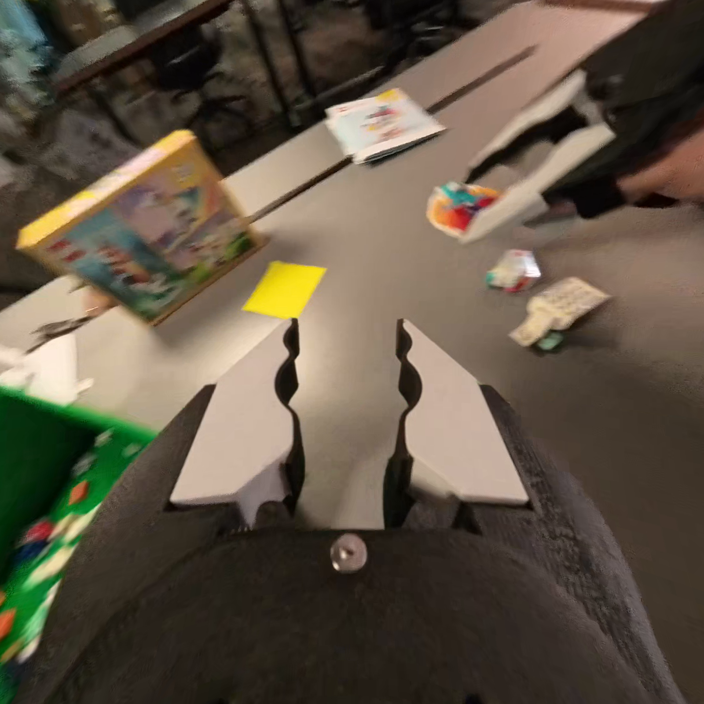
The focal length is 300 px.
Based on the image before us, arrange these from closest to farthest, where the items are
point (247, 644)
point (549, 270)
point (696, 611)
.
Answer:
point (247, 644), point (696, 611), point (549, 270)

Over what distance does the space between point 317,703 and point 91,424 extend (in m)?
0.408

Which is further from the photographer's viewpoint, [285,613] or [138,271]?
[138,271]

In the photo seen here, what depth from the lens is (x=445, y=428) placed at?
0.078 meters

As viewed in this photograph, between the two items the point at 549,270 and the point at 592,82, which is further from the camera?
the point at 549,270

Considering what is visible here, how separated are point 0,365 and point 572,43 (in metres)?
0.997

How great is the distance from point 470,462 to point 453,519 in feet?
0.043

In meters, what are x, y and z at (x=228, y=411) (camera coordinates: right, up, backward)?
(-0.035, -0.017, -0.083)

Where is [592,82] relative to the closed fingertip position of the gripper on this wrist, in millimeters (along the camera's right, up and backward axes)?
(152, 156, -35)

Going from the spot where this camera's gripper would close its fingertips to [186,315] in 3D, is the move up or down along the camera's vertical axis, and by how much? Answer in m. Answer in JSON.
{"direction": "up", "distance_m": 0.033}

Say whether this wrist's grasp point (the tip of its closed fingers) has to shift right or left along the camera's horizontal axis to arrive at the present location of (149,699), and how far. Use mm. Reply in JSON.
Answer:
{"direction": "left", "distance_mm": 25}

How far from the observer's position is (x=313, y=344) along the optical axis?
0.312 metres

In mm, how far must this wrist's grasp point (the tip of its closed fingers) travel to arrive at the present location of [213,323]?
280

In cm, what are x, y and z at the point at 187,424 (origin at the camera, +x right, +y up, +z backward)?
(-4.4, -1.9, -7.9)

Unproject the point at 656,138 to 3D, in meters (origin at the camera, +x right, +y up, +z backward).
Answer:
(0.159, 0.112, -0.154)

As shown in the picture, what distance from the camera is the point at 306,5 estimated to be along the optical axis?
3582 mm

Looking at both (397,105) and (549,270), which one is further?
(397,105)

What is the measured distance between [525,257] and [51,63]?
7.475 meters

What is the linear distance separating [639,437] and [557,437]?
0.049 metres

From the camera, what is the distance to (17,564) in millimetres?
277

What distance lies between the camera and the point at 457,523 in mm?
66

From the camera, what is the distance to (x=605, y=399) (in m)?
0.216

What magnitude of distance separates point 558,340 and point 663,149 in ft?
0.430

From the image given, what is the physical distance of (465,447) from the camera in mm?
73

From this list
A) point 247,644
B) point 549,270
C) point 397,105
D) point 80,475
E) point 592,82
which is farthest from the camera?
point 397,105

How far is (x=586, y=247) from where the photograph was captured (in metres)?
0.279

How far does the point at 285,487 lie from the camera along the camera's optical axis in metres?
0.071
